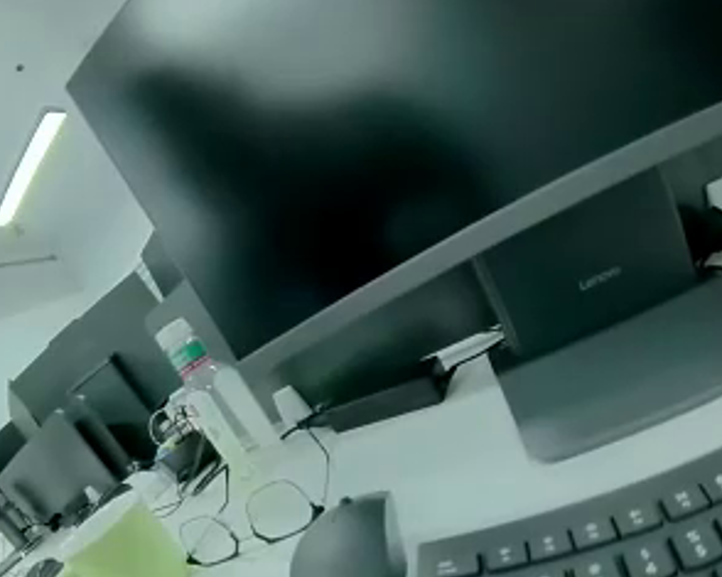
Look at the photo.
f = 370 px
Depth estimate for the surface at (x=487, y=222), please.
It's 23.0 cm away.
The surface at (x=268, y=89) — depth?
Somewhere near 24.4 cm.
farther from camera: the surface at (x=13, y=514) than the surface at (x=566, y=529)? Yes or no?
Yes.
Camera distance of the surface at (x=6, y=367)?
It's 238.3 cm away.
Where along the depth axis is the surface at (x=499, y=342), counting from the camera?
The surface at (x=499, y=342) sits about 37.5 cm away.
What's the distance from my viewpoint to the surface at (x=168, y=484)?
Around 50.3 cm.
